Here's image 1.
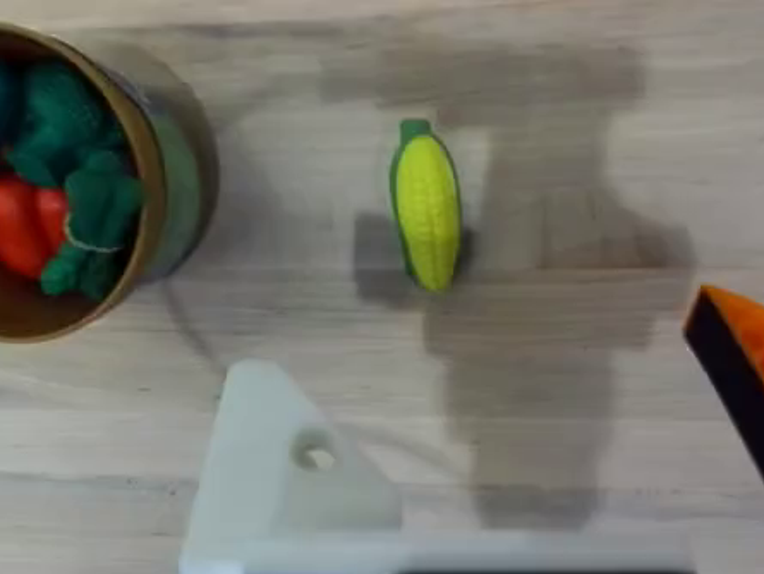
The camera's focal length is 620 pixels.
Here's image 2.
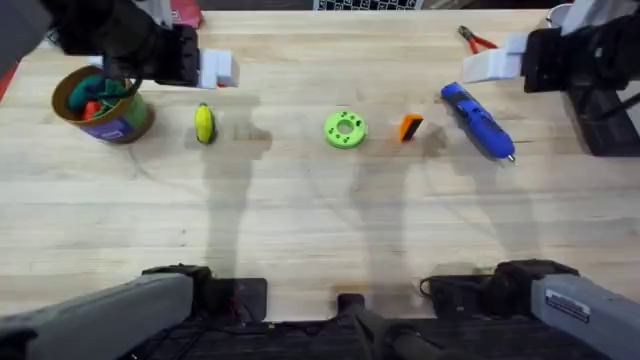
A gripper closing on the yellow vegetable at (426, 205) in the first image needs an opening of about 4cm.
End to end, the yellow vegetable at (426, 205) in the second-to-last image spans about 9cm.
